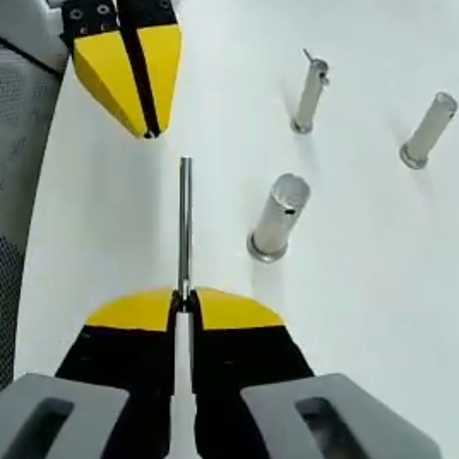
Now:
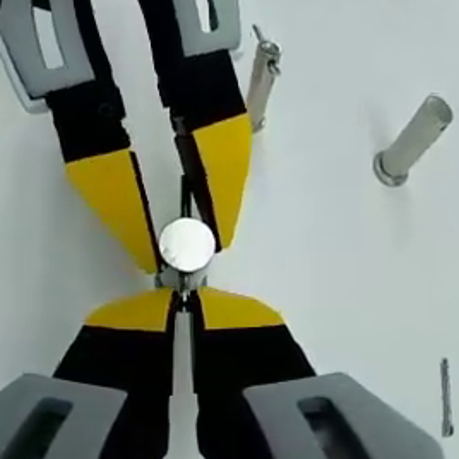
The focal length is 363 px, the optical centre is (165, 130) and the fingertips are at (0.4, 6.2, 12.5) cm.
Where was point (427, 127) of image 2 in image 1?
[439, 117]
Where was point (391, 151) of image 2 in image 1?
[413, 141]
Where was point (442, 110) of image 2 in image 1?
[450, 103]
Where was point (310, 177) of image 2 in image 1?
[352, 166]
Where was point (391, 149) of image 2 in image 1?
[412, 140]
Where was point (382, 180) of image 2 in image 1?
[408, 164]
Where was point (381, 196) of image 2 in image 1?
[407, 177]
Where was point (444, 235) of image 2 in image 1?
out of view
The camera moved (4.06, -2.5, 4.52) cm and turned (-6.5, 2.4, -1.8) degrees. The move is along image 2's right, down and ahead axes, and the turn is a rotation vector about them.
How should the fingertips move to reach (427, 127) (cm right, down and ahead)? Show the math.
Match in image 1: (439, 117)
Lens distortion: large, but it has little effect on this depth
With the camera's turn undone = (439, 117) rotated by (6.5, -2.4, 1.8) degrees = (419, 85)
Disparity in y = 85 - 127 = -42 px
Pixels from centre = 85 - 130 = -45 px
Depth = (focal length · move down - pixels from centre · move ahead) / disparity = (363 · (-2.5) - (-45) · 4.52) / (-42) = (-907.5 - (-203.4)) / (-42) = -704.1 / (-42) = 16.8 cm
Right of the camera ≈ 14.9 cm
Down from the camera ≈ -0.1 cm
Offset = (right, down, depth) - fingertips = (14.9, -0.1, 16.8) - (0.4, 6.2, 12.5) = (14.5, -6.3, 4.3) cm
Between the fingers? no
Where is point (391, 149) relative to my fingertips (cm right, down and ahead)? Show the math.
Match in image 1: (412, 140)
Lens distortion: large, but it has little effect on this depth
With the camera's turn undone = (412, 140) rotated by (6.5, -2.4, 1.8) degrees = (391, 106)
Disparity in y = 106 - 149 = -43 px
Pixels from centre = 106 - 130 = -24 px
Depth = (focal length · move down - pixels from centre · move ahead) / disparity = (363 · (-2.5) - (-24) · 4.52) / (-43) = (-907.5 - (-108.48)) / (-43) = -799.02 / (-43) = 18.6 cm
Right of the camera ≈ 13.4 cm
Down from the camera ≈ 1.2 cm
Offset = (right, down, depth) - fingertips = (13.4, 1.2, 18.6) - (0.4, 6.2, 12.5) = (13.0, -5.0, 6.1) cm
Between the fingers? no
